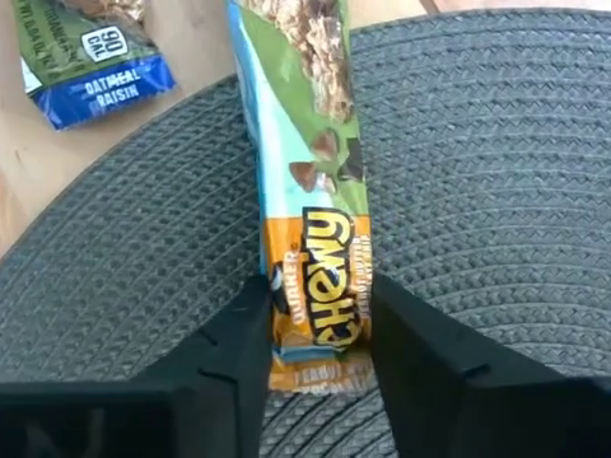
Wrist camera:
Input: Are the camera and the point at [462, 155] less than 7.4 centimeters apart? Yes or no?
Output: No.
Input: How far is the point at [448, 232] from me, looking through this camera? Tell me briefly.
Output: Roughly 11.8 centimeters from the viewpoint.
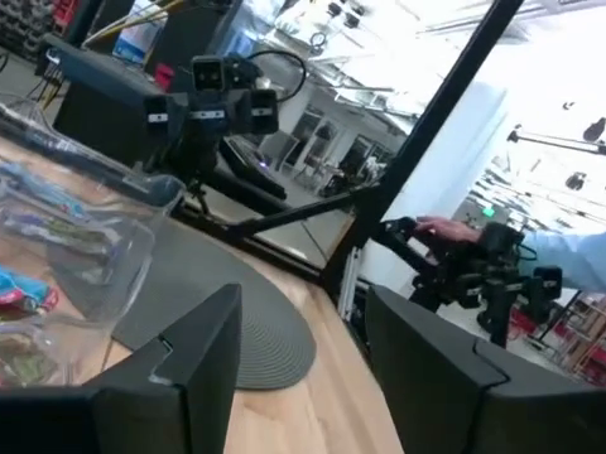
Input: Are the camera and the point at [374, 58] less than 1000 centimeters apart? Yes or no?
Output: Yes.
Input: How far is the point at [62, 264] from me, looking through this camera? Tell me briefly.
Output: Roughly 38.3 centimeters from the viewpoint.
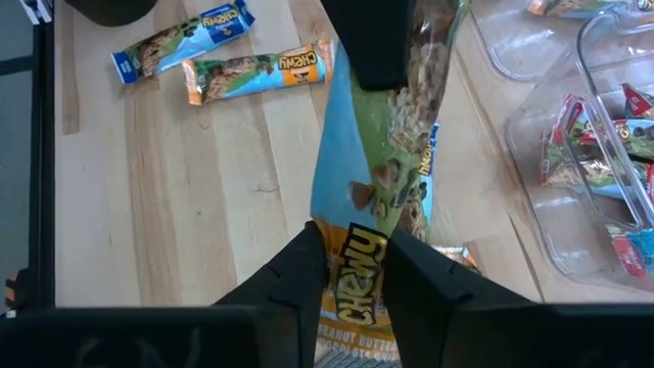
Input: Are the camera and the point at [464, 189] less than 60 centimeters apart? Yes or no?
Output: Yes.
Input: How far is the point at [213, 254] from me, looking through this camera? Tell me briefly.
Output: Roughly 26.6 centimeters from the viewpoint.
